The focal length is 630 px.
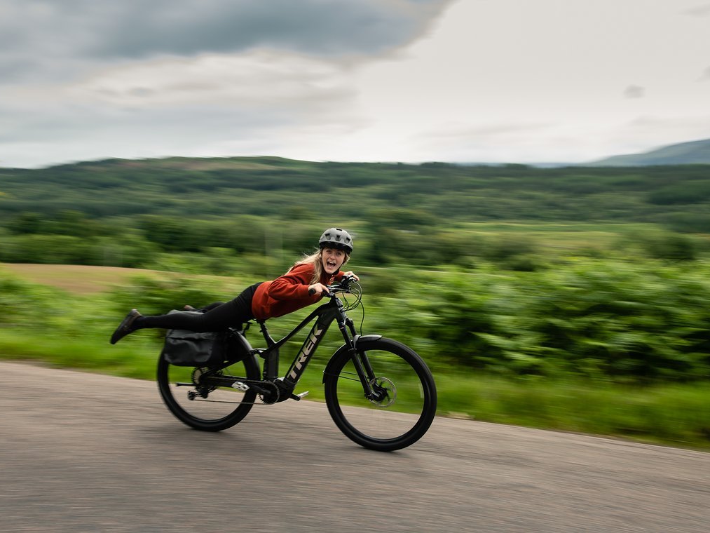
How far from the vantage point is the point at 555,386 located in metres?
6.59

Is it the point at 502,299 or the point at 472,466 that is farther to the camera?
the point at 502,299

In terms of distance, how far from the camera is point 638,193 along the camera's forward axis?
33363mm

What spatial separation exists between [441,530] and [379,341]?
1.54 m

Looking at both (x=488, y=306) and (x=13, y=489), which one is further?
(x=488, y=306)

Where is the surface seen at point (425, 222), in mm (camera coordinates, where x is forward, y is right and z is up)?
(27155, 3015, 1886)

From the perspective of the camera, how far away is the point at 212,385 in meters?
4.88

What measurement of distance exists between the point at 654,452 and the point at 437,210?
90.4ft

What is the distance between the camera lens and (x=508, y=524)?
3.27 meters

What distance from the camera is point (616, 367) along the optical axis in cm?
709

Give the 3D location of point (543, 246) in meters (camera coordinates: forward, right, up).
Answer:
(17.19, 5.13, 0.54)

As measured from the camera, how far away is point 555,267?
876 cm

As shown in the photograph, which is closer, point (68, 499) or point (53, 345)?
point (68, 499)

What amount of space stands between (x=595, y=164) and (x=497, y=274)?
34743 mm

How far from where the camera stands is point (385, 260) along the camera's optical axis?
1949 cm

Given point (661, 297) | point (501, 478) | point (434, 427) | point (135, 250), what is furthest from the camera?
point (135, 250)

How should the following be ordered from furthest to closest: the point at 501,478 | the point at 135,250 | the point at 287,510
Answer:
the point at 135,250
the point at 501,478
the point at 287,510

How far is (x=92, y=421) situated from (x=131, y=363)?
274cm

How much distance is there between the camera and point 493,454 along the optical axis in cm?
443

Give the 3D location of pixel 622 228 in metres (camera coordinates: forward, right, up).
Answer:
(18.18, 7.69, 1.10)

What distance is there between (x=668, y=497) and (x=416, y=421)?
1.61m

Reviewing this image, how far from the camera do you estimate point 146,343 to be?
978cm

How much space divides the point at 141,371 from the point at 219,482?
3.75 metres
